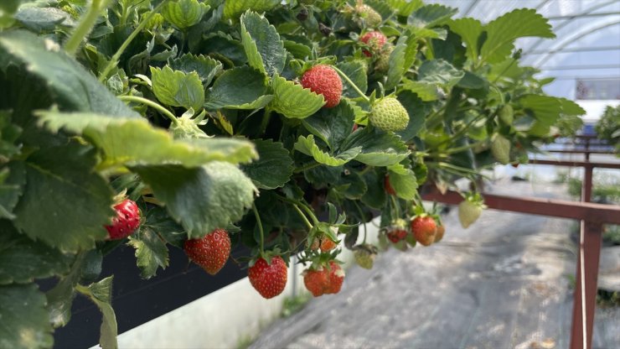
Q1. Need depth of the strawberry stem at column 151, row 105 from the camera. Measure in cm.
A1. 41.5

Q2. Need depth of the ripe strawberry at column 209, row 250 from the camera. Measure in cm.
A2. 51.2

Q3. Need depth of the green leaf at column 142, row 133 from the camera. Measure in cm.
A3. 28.9

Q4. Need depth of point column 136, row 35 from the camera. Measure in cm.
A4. 51.2

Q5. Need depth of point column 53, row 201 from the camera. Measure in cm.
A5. 32.5

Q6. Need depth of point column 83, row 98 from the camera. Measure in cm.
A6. 31.7

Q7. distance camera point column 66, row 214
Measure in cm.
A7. 32.6

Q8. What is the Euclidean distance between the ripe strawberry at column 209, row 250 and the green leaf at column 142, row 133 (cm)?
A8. 23.5

